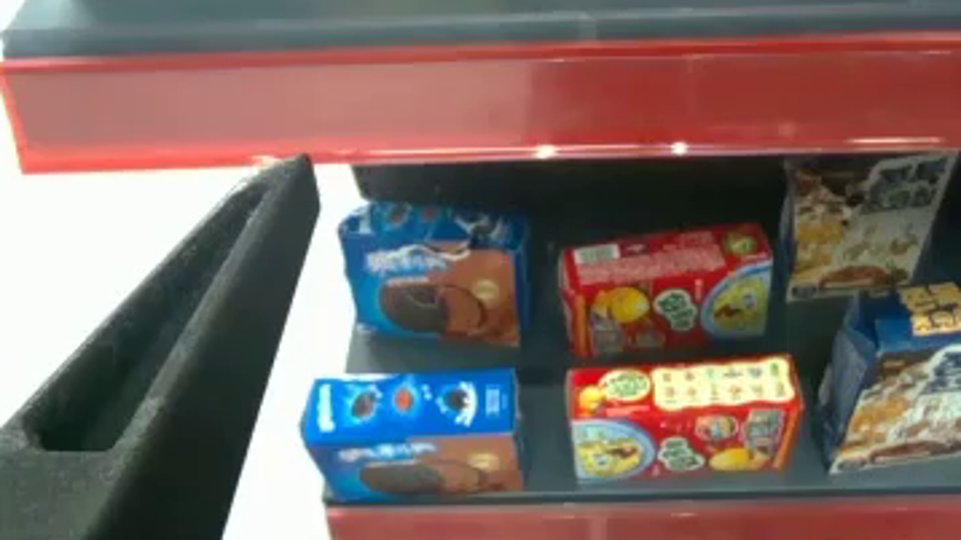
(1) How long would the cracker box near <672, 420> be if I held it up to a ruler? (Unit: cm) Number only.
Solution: 13.8
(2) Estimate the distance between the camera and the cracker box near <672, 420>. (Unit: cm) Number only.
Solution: 53.5
